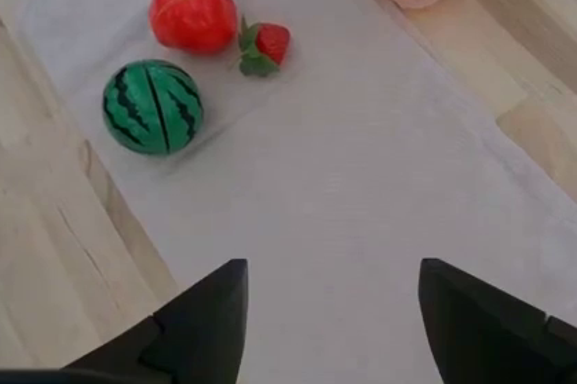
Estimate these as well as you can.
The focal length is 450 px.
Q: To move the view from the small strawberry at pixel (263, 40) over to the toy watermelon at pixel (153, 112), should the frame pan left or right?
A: left
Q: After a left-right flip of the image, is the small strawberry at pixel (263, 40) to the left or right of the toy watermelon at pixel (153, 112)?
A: left
